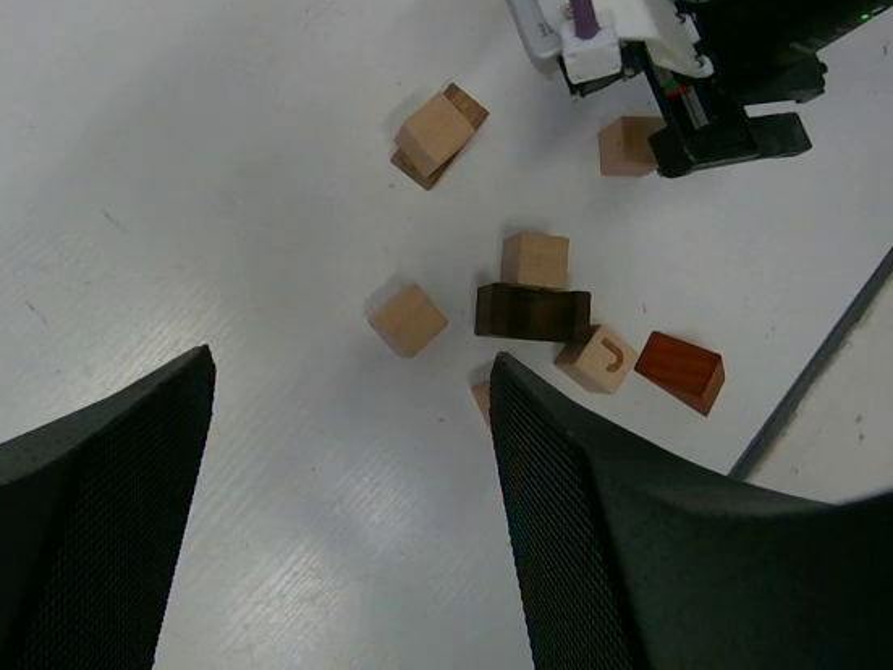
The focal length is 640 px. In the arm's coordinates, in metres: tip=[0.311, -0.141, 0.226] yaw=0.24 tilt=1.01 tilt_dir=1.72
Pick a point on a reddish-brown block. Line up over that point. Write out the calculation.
Reddish-brown block: at (678, 366)
Spot straight below the gripper: (311, 363)
Error right in the image ~ 0.222 m
Error up in the image ~ -0.001 m
Image right, in the arm's axes = (cos(yaw), sin(yaw)) = (cos(0.24), sin(0.24)) = (0.971, 0.238)
Image up, in the arm's axes = (-sin(yaw), cos(yaw)) = (-0.238, 0.971)
Move = error right * image right + error up * image up = 0.222 * (0.971, 0.238) + (-0.001) * (-0.238, 0.971) = (0.216, 0.052) m
Goal = tip + move = (0.311, -0.141) + (0.216, 0.052) = (0.527, -0.089) m
Distance to move = sqrt(0.216**2 + 0.052**2) = 0.222 m
Lined up to begin with (within 0.02 m)? 0.222 >= 0.02, so no
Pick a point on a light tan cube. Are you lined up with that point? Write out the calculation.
Light tan cube: at (434, 135)
Spot straight below the gripper: (311, 363)
Error right in the image ~ 0.062 m
Error up in the image ~ 0.123 m
Image right, in the arm's axes = (cos(yaw), sin(yaw)) = (cos(0.24), sin(0.24)) = (0.971, 0.238)
Image up, in the arm's axes = (-sin(yaw), cos(yaw)) = (-0.238, 0.971)
Move = error right * image right + error up * image up = 0.062 * (0.971, 0.238) + 0.123 * (-0.238, 0.971) = (0.031, 0.134) m
Goal = tip + move = (0.311, -0.141) + (0.031, 0.134) = (0.342, -0.007) m
Distance to move = sqrt(0.031**2 + 0.134**2) = 0.138 m
Lined up (within 0.02 m)? 0.138 >= 0.02, so no
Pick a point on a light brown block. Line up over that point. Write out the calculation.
Light brown block: at (410, 321)
Spot straight below the gripper: (311, 363)
Error right in the image ~ 0.052 m
Error up in the image ~ 0.023 m
Image right, in the arm's axes = (cos(yaw), sin(yaw)) = (cos(0.24), sin(0.24)) = (0.971, 0.238)
Image up, in the arm's axes = (-sin(yaw), cos(yaw)) = (-0.238, 0.971)
Move = error right * image right + error up * image up = 0.052 * (0.971, 0.238) + 0.023 * (-0.238, 0.971) = (0.045, 0.035) m
Goal = tip + move = (0.311, -0.141) + (0.045, 0.035) = (0.356, -0.106) m
Distance to move = sqrt(0.045**2 + 0.035**2) = 0.057 m
Lined up to begin with (within 0.02 m)? 0.057 >= 0.02, so no
